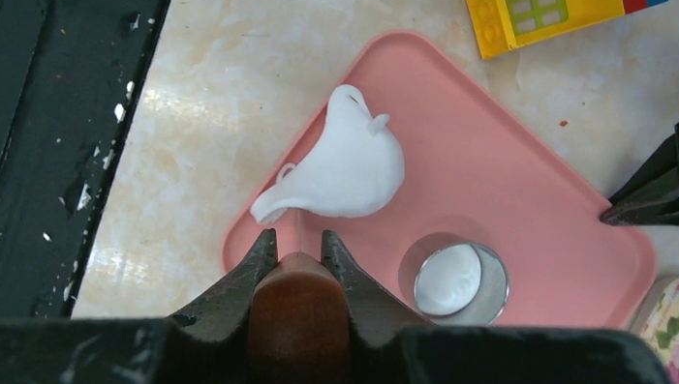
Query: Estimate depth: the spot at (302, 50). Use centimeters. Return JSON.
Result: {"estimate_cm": 28.9}
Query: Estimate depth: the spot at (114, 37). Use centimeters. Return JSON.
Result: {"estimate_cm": 26.0}
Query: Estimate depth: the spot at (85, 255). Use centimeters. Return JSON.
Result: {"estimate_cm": 27.3}
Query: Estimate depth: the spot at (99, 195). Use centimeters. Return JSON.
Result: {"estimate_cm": 27.0}
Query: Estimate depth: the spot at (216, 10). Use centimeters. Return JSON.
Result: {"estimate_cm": 27.3}
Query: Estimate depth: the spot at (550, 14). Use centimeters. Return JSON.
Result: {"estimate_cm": 32.4}
